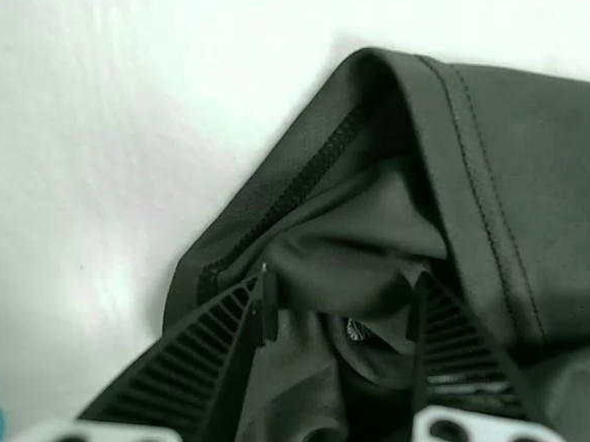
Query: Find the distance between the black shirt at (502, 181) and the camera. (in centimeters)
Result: 11.4 cm
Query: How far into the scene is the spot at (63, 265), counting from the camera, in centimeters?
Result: 14.3 cm
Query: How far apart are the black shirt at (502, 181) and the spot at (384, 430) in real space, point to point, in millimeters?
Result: 85 mm
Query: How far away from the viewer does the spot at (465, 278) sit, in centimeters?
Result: 11.4 cm
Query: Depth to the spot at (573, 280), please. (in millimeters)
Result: 121 mm
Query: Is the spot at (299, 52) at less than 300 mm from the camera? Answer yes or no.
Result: Yes
